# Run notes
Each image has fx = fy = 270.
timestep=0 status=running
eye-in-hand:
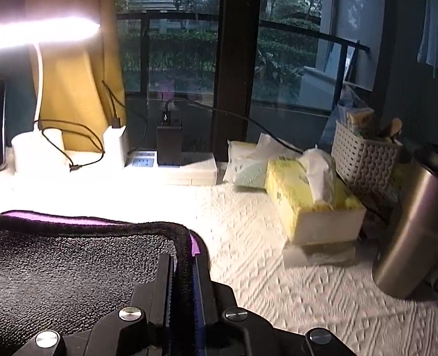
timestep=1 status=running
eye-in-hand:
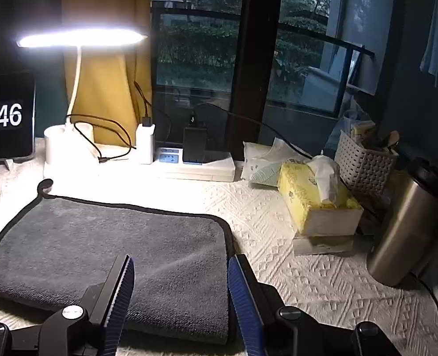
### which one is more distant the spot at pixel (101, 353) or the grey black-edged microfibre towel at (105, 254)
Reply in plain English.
Of the two, the spot at pixel (101, 353) and the grey black-edged microfibre towel at (105, 254), the farther is the grey black-edged microfibre towel at (105, 254).

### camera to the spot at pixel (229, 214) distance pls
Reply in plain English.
From the lens, the spot at pixel (229, 214) is about 412 millimetres away.

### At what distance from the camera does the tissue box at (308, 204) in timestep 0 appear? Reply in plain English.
The distance between the lens and the tissue box at (308, 204) in timestep 0 is 278 millimetres.

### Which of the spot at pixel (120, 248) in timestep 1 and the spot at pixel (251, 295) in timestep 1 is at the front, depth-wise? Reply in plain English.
Of the spot at pixel (120, 248) in timestep 1 and the spot at pixel (251, 295) in timestep 1, the shallower in depth is the spot at pixel (251, 295) in timestep 1.

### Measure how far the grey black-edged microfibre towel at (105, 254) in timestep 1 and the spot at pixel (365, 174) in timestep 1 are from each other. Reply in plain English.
The distance separating the grey black-edged microfibre towel at (105, 254) in timestep 1 and the spot at pixel (365, 174) in timestep 1 is roughly 440 millimetres.

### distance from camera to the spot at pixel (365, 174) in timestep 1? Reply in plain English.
The spot at pixel (365, 174) in timestep 1 sits 447 millimetres from the camera.

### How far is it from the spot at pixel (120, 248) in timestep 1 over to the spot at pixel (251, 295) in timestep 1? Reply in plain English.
The distance of the spot at pixel (120, 248) in timestep 1 from the spot at pixel (251, 295) in timestep 1 is about 257 millimetres.

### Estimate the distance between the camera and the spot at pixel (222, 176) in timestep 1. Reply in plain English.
The distance between the lens and the spot at pixel (222, 176) in timestep 1 is 488 millimetres.

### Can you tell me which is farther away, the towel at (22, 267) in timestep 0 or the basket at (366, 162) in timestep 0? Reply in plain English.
Looking at the towel at (22, 267) in timestep 0 and the basket at (366, 162) in timestep 0, the one further back is the basket.

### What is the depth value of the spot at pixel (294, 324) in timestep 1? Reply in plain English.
The spot at pixel (294, 324) in timestep 1 lies at roughly 73 millimetres from the camera.

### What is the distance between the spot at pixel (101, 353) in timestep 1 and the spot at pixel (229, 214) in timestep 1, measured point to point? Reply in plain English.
The real-world distance between the spot at pixel (101, 353) in timestep 1 and the spot at pixel (229, 214) in timestep 1 is approximately 354 millimetres.

